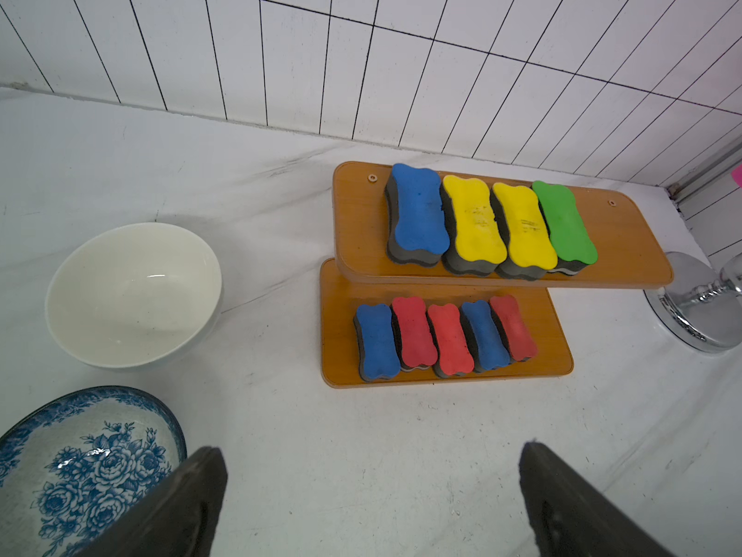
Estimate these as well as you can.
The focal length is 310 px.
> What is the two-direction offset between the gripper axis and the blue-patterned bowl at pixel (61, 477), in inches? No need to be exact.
It's 8 in to the left and 5 in down.
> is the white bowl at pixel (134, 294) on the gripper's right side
no
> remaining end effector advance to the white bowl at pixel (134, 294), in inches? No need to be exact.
8 in along the approach axis.
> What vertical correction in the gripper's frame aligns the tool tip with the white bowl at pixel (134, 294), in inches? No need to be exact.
The up/down move of the end effector in its own frame that lines it up with the white bowl at pixel (134, 294) is 2 in down.
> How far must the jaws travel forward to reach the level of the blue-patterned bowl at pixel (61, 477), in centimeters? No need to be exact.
8 cm along the approach axis.
